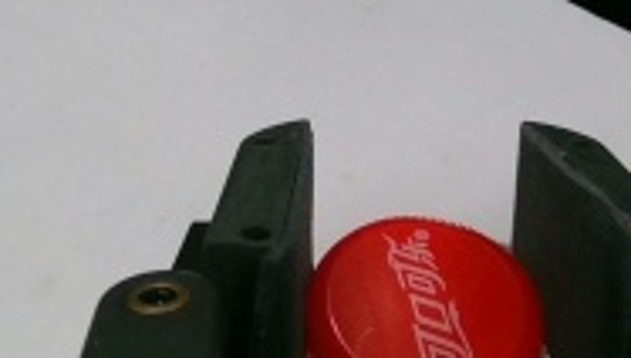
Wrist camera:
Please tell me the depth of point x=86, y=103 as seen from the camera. ~401 mm
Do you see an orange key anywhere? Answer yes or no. No
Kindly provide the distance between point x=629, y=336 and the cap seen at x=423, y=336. ~23 mm
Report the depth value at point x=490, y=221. ~370 mm
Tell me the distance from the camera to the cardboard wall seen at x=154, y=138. No cardboard wall visible
